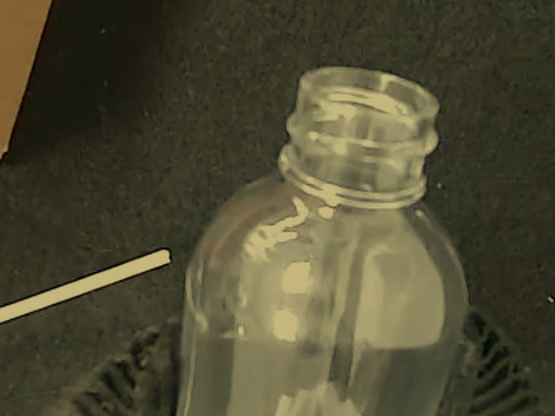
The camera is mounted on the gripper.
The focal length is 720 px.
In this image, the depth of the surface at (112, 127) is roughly 18 cm.
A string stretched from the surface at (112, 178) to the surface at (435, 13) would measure 9 cm.
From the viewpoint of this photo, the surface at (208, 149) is 18 cm away.
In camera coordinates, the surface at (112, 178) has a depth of 18 cm.
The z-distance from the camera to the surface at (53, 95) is 18 cm.
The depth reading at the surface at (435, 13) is 18 cm.
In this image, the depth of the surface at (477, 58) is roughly 18 cm.
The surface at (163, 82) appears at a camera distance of 18 cm.
